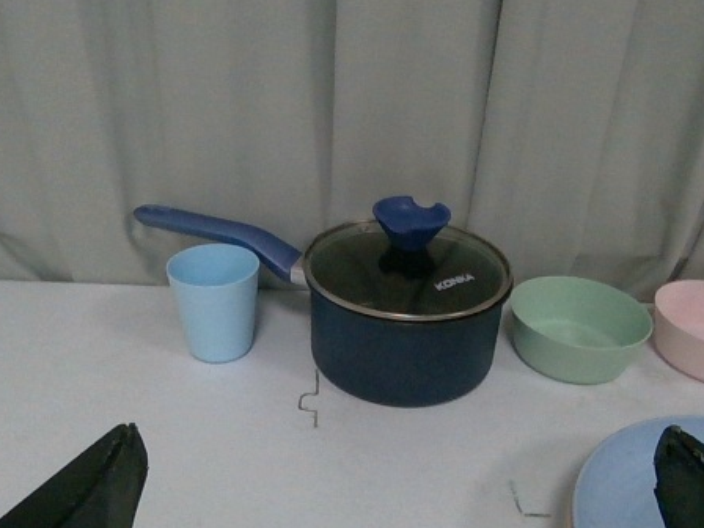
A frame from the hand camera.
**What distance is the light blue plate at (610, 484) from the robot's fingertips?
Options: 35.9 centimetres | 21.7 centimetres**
35.9 centimetres

